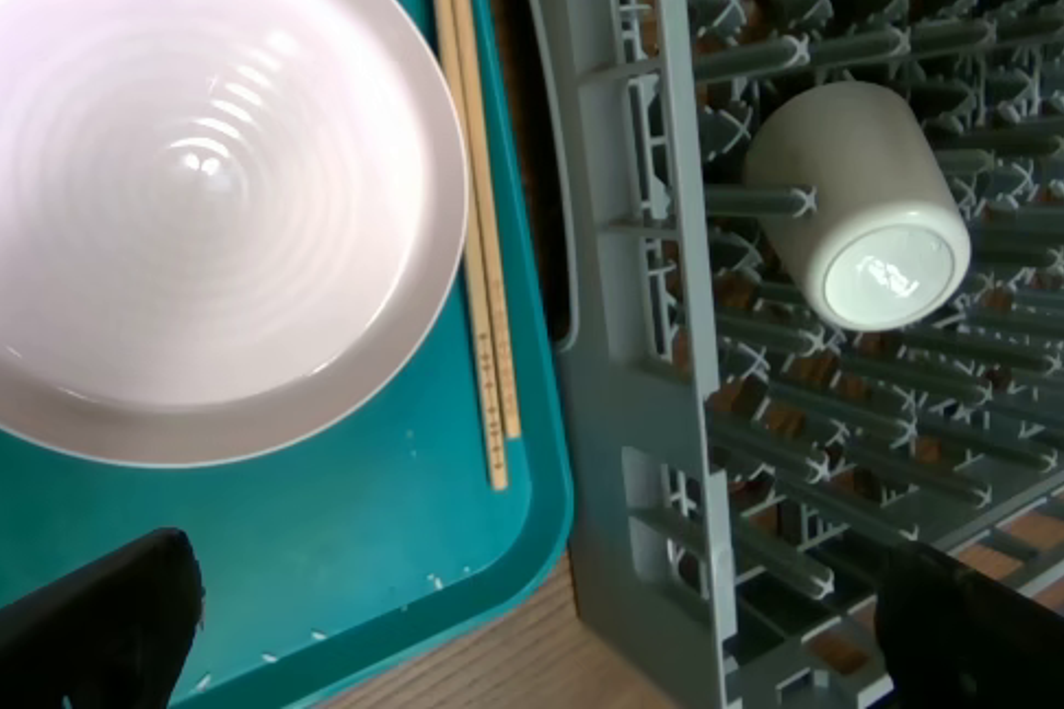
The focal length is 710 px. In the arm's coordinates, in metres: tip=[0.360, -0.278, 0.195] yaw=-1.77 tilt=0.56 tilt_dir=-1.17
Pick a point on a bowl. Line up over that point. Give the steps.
Bowl: pixel (152, 187)
Where the gripper would land: (300, 335)
Offset right in the image ≈ -0.046 m
Offset up in the image ≈ 0.054 m
Image right, in the arm's axes = (cos(yaw), sin(yaw)) = (cos(-1.77), sin(-1.77)) = (-0.198, -0.980)
Image up, in the arm's axes = (-sin(yaw), cos(yaw)) = (0.980, -0.198)
Move = offset right × image right + offset up × image up = -0.046 × (-0.198, -0.980) + 0.054 × (0.980, -0.198) = (0.062, 0.034) m
Goal = tip + move = (0.360, -0.278) + (0.062, 0.034) = (0.422, -0.244) m
Distance to move = √(0.062² + 0.034²) = 0.071 m
Lined up before the move (within 0.02 m)? 0.071 ≥ 0.02, so no
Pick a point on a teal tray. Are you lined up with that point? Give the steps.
Teal tray: pixel (366, 548)
Where the gripper would land: (300, 335)
Offset right in the image ≈ 0.024 m
Offset up in the image ≈ -0.092 m
Image right, in the arm's axes = (cos(yaw), sin(yaw)) = (cos(-1.77), sin(-1.77)) = (-0.198, -0.980)
Image up, in the arm's axes = (-sin(yaw), cos(yaw)) = (0.980, -0.198)
Move = offset right × image right + offset up × image up = 0.024 × (-0.198, -0.980) + (-0.092) × (0.980, -0.198) = (-0.095, -0.005) m
Goal = tip + move = (0.360, -0.278) + (-0.095, -0.005) = (0.265, -0.283) m
Distance to move = √((-0.095)² + (-0.005)²) = 0.095 m
Lined up (within 0.02 m)? 0.095 ≥ 0.02, so no
